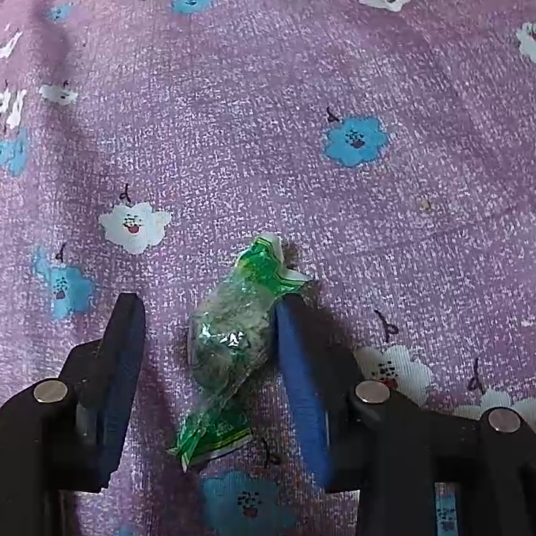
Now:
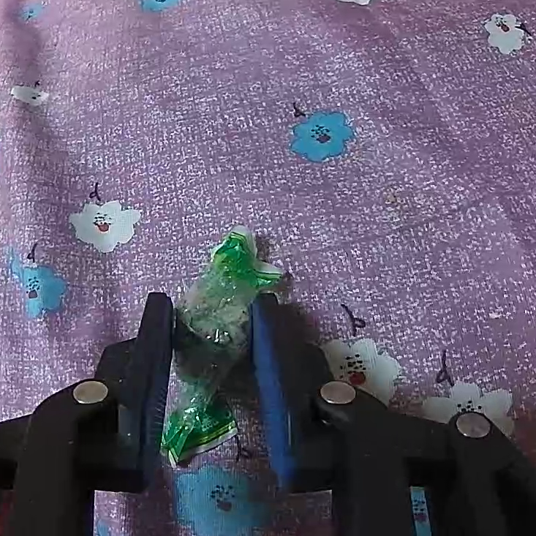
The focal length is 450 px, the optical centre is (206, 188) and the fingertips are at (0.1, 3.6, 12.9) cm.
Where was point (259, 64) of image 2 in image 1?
[292, 68]
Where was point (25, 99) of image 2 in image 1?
[53, 98]
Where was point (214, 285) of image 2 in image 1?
[235, 290]
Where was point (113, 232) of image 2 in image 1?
[143, 234]
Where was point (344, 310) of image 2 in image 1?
[377, 316]
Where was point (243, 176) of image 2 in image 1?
[277, 180]
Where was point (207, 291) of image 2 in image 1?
[227, 296]
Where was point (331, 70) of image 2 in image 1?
[365, 76]
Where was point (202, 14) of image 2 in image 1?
[234, 17]
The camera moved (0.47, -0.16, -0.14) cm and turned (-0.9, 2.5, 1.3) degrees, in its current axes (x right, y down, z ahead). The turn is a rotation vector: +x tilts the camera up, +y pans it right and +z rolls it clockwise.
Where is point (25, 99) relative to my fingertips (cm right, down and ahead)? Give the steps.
Same point in image 1: (53, 98)
Lens distortion: too large to triangulate
Depth by eye ≈ 22.5 cm
Right of the camera ≈ -9.8 cm
Down from the camera ≈ -4.8 cm
Offset = (right, down, depth) − fingertips = (-9.8, -4.8, 22.5) − (0.1, 3.6, 12.9) = (-9.9, -8.4, 9.6) cm
Between the fingers? no
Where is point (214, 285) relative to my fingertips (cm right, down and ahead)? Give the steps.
Same point in image 1: (235, 290)
Lens distortion: small
Without the rotation = (235, 290) rotated by (0.9, -2.5, -1.3) degrees = (217, 282)
Shift in x = 217 − 214 = 3 px, too small to triangulate
Depth by eye ≈ 13.5 cm
Right of the camera = (x − centre x) × depth ÷ focal length = (214 − 206) × 13.5 ÷ 450 = 0.2 cm
Down from the camera = (y − centre y) × depth ÷ focal length = (285 − 188) × 13.5 ÷ 450 = 2.9 cm
Offset = (right, down, depth) − fingertips = (0.2, 2.9, 13.5) − (0.1, 3.6, 12.9) = (0.1, -0.7, 0.6) cm
Between the fingers? maybe
